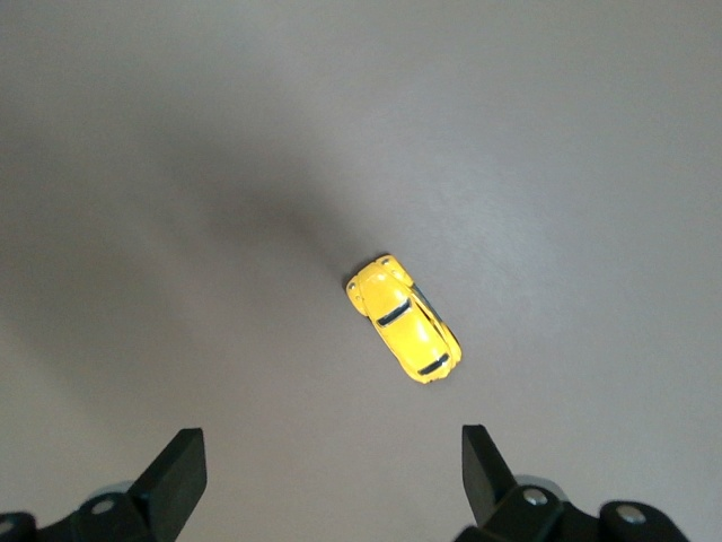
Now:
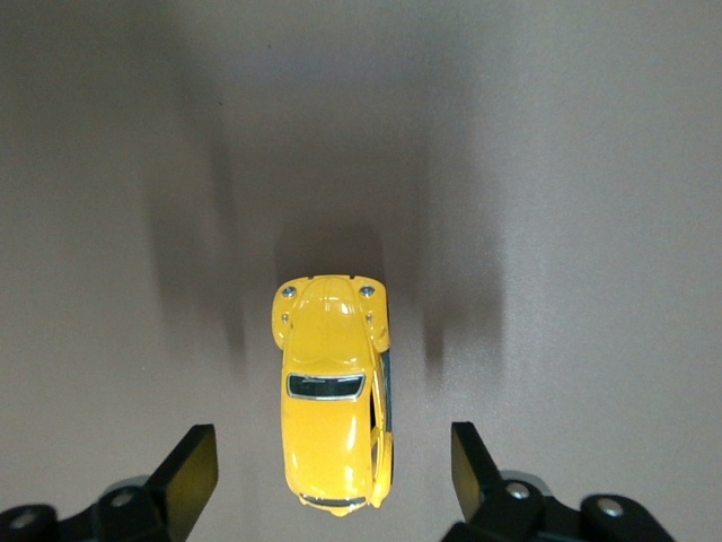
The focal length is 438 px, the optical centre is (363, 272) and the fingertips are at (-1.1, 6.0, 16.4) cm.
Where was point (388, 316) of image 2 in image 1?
[402, 267]
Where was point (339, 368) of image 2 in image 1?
[395, 302]
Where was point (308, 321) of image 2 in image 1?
[368, 292]
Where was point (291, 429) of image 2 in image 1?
[392, 340]
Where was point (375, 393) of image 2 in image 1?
[419, 303]
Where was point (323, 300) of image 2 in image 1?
[369, 279]
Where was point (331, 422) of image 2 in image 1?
[407, 326]
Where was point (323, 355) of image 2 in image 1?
[384, 302]
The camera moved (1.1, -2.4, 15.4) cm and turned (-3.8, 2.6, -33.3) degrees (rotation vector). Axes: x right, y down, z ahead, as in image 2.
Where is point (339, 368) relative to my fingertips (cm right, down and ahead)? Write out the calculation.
Match in image 1: (395, 302)
Lens distortion: small
With the camera's turn undone = (395, 302) rotated by (3.8, -2.6, 33.3) degrees = (363, 281)
Shift in y = 281 - 368 = -87 px
Pixels from centre = 281 - 272 = 9 px
Depth = (focal length * move down - pixels from centre * move ahead) / shift = (438 * (-2.4) - 9 * 15.4) / (-87) = (-1051.2 - 138.6) / (-87) = -1189.8 / (-87) = 13.7 cm
Right of the camera = (x - centre x) * depth / focal length = (339 - 363) * 13.7 / 438 = -0.8 cm
Down from the camera = (y - centre y) * depth / focal length = (368 - 272) * 13.7 / 438 = 3.0 cm
From the fingertips = (right, down, depth) - fingertips = (-0.8, 3.0, 13.7) - (-1.1, 6.0, 16.4) = (0.3, -3.0, -2.7) cm
Would closing now pinch that exact spot? no
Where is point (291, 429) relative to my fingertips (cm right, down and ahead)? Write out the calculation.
Match in image 1: (392, 340)
Lens distortion: small
With the camera's turn undone = (392, 340) rotated by (3.8, -2.6, 33.3) degrees = (339, 311)
Shift in y = 311 - 429 = -118 px
Pixels from centre = 311 - 272 = 39 px
Depth = (focal length * move down - pixels from centre * move ahead) / shift = (438 * (-2.4) - 39 * 15.4) / (-118) = (-1051.2 - 600.6) / (-118) = -1651.8 / (-118) = 14.0 cm
Right of the camera = (x - centre x) * depth / focal length = (291 - 363) * 14.0 / 438 = -2.3 cm
Down from the camera = (y - centre y) * depth / focal length = (429 - 272) * 14.0 / 438 = 5.0 cm
From the fingertips = (right, down, depth) - fingertips = (-2.3, 5.0, 14.0) - (-1.1, 6.0, 16.4) = (-1.2, -1.0, -2.4) cm
Would closing now pinch that exact spot? maybe
